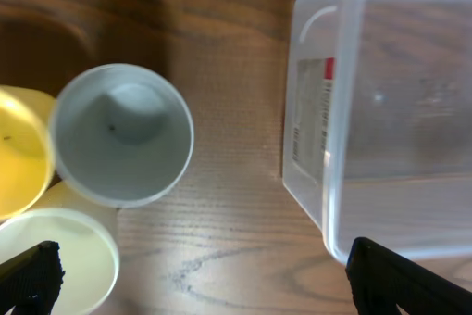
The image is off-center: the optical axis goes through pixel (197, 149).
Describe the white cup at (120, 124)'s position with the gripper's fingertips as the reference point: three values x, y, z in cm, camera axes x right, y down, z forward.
(-6.2, -5.3, 14.7)
